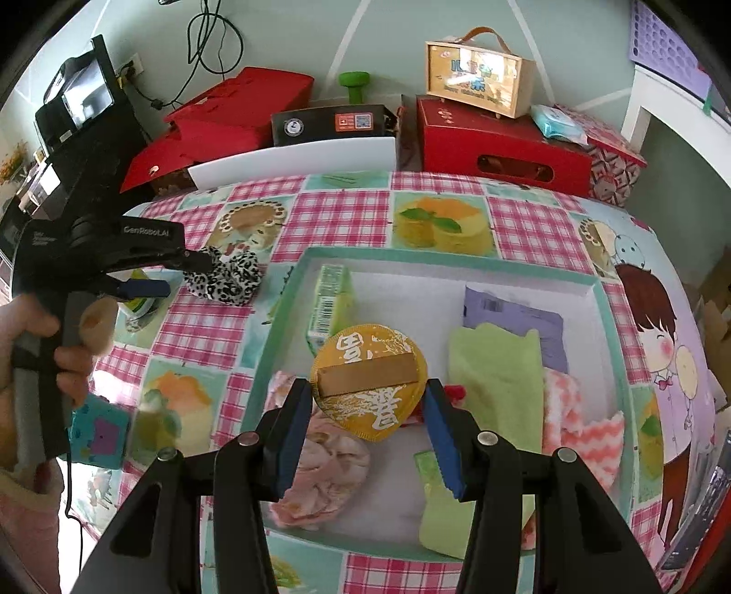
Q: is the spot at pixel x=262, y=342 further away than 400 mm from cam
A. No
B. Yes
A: A
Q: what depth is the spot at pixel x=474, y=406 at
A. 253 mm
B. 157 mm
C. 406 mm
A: B
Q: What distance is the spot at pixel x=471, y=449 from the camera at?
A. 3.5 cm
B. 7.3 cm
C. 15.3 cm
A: B
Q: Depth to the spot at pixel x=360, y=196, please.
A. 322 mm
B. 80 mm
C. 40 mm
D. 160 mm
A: A
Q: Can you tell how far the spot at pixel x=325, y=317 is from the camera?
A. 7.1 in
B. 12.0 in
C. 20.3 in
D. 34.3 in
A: A
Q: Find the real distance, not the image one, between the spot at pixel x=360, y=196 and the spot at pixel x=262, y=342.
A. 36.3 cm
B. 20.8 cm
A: B
